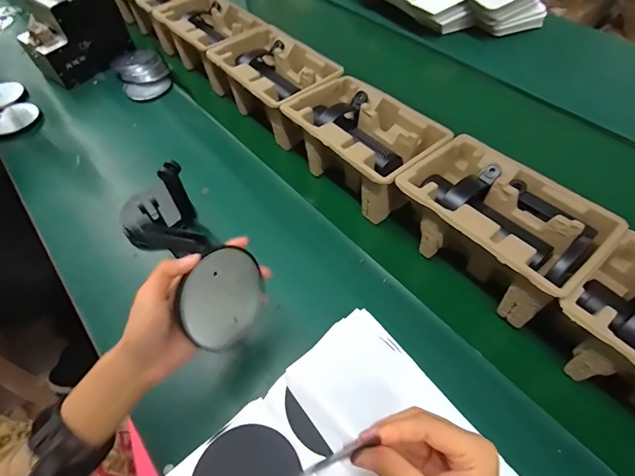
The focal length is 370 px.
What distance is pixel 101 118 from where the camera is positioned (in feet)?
2.46

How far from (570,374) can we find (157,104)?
80.4 cm

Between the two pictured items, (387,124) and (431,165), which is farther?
(387,124)

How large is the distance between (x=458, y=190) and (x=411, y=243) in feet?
0.37

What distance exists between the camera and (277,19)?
128.3 centimetres

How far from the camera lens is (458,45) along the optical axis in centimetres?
90.2

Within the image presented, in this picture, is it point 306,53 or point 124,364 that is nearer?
point 124,364

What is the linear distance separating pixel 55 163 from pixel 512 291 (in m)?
0.76

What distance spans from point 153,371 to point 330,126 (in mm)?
381

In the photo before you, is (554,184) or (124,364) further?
(554,184)

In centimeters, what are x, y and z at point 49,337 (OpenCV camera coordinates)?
(-62.7, 23.3, 87.7)

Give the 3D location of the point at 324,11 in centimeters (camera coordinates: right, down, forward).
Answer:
(2.2, -66.6, 110.0)

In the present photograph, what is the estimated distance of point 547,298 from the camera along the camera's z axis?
0.39m

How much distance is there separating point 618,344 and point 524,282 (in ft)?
0.30

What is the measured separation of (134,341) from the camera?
316 mm

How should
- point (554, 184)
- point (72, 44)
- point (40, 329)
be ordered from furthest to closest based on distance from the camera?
1. point (40, 329)
2. point (72, 44)
3. point (554, 184)

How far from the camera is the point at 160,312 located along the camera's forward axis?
0.33 metres

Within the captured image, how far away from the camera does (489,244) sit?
407mm

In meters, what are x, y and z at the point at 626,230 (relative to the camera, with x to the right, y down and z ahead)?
(0.340, -0.008, 0.410)

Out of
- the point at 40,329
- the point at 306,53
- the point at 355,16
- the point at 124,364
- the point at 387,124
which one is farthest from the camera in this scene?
the point at 355,16

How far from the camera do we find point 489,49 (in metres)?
0.90

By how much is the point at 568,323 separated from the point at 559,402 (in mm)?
139

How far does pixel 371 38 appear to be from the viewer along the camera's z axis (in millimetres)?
1009
